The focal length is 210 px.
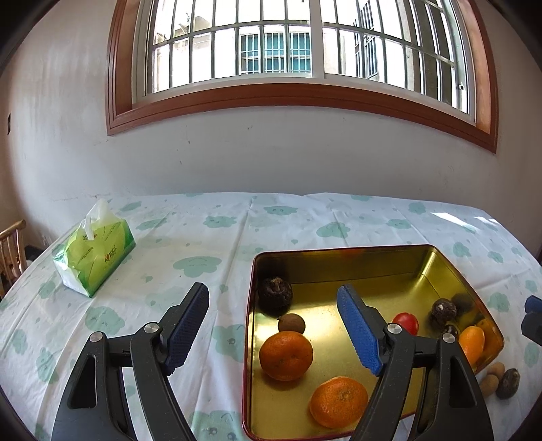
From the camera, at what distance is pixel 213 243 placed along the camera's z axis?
12.46 inches

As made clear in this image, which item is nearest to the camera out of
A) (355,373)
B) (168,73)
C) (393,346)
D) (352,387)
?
(393,346)

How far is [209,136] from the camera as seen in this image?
1.817 ft

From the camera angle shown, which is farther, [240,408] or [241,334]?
[241,334]

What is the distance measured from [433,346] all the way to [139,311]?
262mm

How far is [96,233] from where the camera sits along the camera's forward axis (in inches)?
8.82

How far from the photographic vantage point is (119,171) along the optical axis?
62.2cm

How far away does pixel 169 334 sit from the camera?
0.230ft

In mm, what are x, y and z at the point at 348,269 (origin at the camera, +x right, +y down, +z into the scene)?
(90, 47, 230)

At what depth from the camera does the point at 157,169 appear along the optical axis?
2.009 feet

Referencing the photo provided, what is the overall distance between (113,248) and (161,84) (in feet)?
2.630

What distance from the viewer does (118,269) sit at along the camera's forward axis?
25.0 centimetres

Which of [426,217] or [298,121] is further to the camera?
[298,121]

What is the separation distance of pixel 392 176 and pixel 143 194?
0.860m

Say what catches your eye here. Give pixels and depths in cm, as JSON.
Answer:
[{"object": "mandarin", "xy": [285, 355], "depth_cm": 13.1}, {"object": "dark wrinkled fruit", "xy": [275, 292], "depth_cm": 20.1}, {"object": "green tissue pack", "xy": [93, 253], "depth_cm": 21.1}, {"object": "gold tin", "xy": [339, 261], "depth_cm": 22.4}, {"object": "small brown fruit", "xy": [291, 323], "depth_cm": 17.1}]

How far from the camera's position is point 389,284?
22.8 cm

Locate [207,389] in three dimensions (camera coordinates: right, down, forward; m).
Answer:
(-0.054, 0.131, 0.128)

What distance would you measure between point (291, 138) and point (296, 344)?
1.736ft
